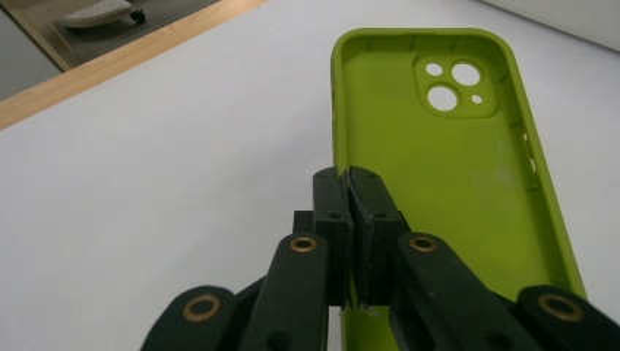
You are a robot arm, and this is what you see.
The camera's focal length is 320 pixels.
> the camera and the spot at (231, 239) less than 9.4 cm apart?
no
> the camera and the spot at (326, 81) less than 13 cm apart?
no
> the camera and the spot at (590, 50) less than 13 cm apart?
no
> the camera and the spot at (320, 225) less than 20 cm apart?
yes
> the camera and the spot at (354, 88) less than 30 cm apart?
yes
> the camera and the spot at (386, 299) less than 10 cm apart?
yes
